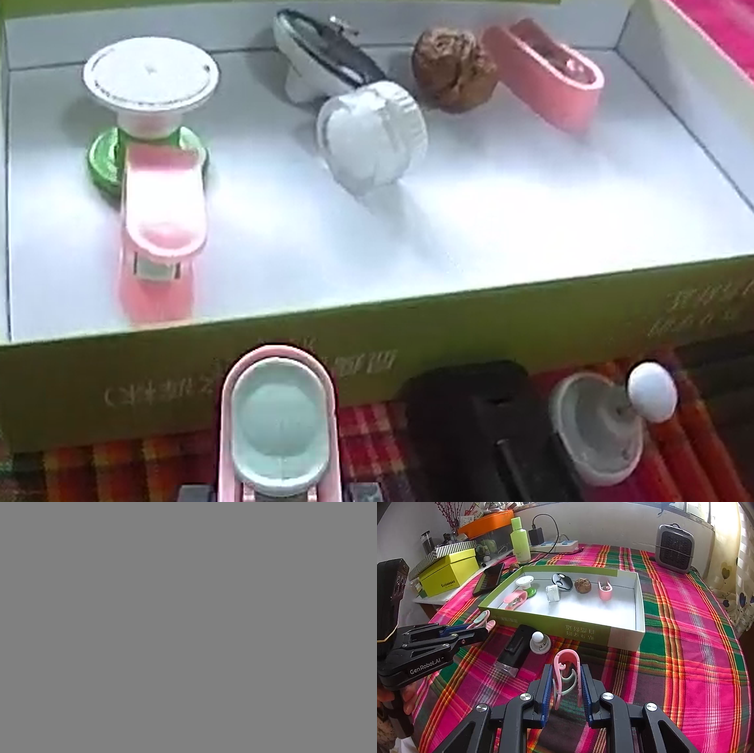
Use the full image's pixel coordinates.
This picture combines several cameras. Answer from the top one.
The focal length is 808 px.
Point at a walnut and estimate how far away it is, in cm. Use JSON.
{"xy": [456, 65], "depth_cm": 23.8}
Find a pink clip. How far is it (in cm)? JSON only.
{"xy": [162, 231], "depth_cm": 17.0}
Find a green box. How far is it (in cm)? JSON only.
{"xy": [407, 333], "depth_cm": 15.7}
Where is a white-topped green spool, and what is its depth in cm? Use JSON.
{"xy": [151, 96], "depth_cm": 18.8}
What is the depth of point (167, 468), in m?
0.162
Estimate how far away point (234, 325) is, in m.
0.143
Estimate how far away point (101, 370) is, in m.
0.143
